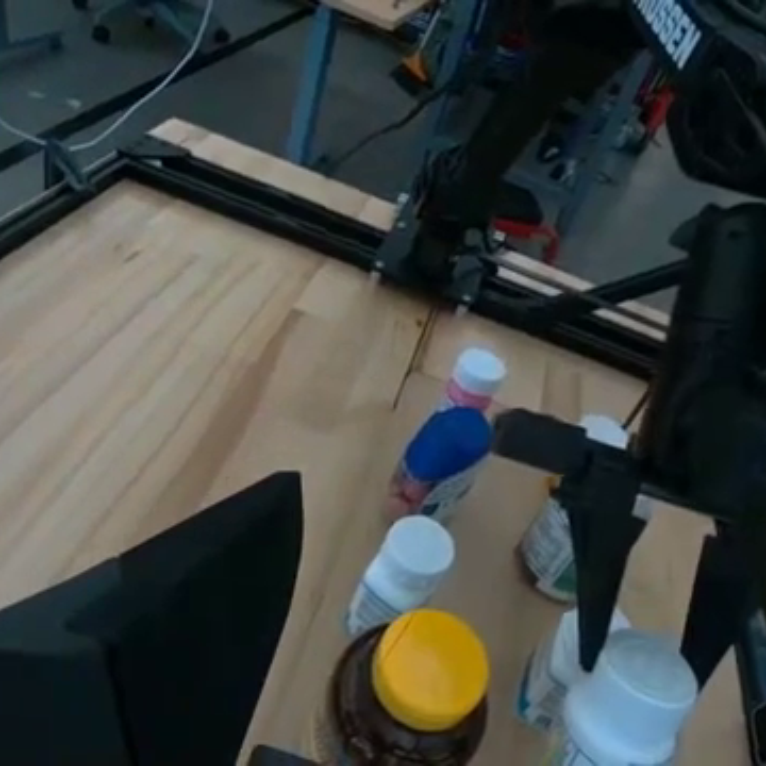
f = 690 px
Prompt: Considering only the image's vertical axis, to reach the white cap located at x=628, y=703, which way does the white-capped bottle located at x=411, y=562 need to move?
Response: Down

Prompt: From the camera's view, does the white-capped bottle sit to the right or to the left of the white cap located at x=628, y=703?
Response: Left

